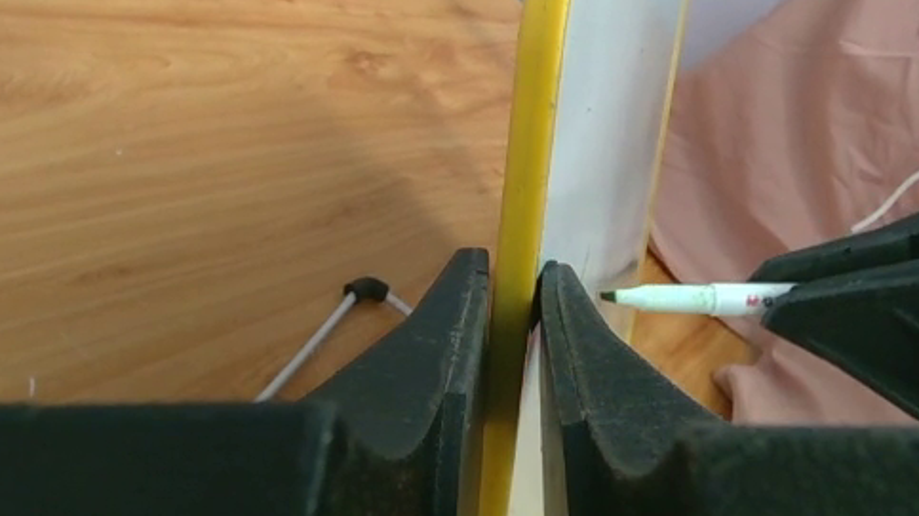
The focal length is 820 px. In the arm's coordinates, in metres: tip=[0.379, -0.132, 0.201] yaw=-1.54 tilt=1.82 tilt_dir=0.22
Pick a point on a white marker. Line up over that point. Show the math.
White marker: pixel (729, 299)
Going straight down, the gripper lands at: (512, 272)
Gap right in the picture: about 0.089 m
Gap up in the picture: about 0.068 m, ignoring height (the point only appears below the landing spot because of the viewpoint)
Picture right, in the arm's axes = (cos(yaw), sin(yaw)) = (cos(-1.54), sin(-1.54)) = (0.031, -1.000)
Picture up, in the arm's axes = (-sin(yaw), cos(yaw)) = (1.000, 0.031)
Move = gap right * picture right + gap up * picture up = 0.089 * (0.031, -1.000) + 0.068 * (1.000, 0.031) = (0.071, -0.087) m
Goal = tip + move = (0.379, -0.132) + (0.071, -0.087) = (0.450, -0.219) m
Distance to move = sqrt(0.071^2 + (-0.087)^2) = 0.112 m
Lined up already (within 0.02 m)? 0.112 >= 0.02, so no
